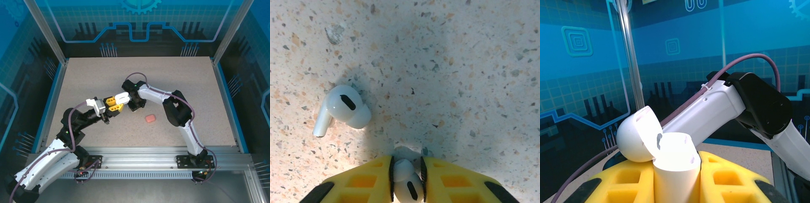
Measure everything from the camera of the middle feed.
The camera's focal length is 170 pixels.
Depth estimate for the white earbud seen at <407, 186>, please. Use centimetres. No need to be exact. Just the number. 8
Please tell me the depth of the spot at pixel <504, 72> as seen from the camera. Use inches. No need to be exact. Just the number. 3
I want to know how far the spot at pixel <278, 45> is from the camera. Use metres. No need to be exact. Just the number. 0.07
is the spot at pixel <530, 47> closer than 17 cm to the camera Yes
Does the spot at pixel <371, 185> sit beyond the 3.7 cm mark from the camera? Yes
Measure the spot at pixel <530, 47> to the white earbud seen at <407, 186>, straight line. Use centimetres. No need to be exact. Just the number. 9
